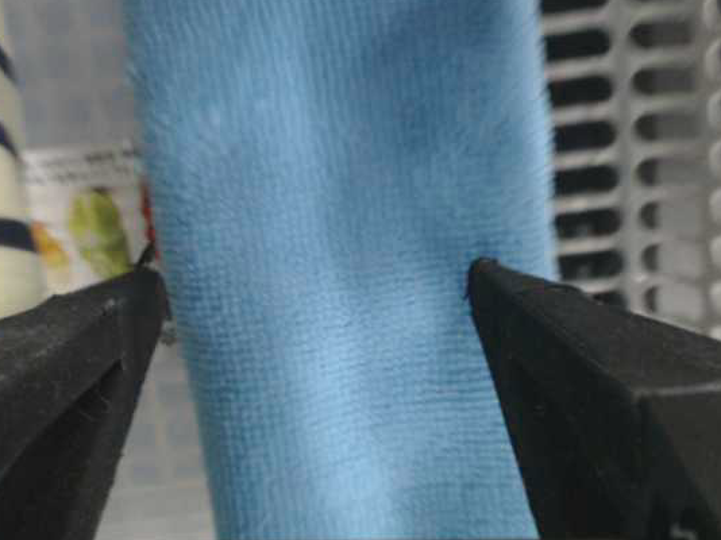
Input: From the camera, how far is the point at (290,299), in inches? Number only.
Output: 6.2
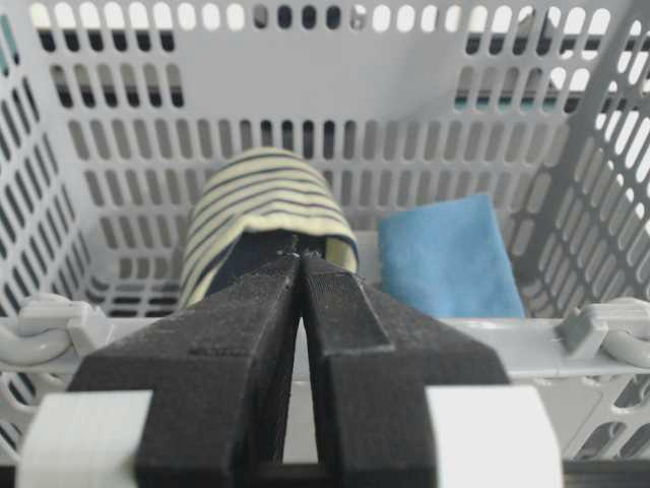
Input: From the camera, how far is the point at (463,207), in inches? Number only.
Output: 18.3
